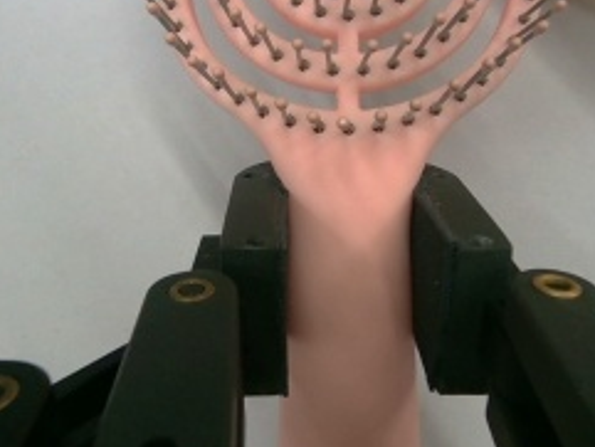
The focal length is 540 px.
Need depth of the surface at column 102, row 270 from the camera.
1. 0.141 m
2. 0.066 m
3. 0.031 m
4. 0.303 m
1.
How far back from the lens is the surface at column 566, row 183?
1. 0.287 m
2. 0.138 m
2.
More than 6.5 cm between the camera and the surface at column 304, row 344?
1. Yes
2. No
1.
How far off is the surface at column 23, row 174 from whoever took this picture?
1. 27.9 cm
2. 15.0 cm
2.
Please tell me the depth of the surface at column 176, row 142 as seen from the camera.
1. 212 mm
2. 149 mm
2.
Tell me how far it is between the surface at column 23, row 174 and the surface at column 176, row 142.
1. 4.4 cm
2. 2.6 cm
1.
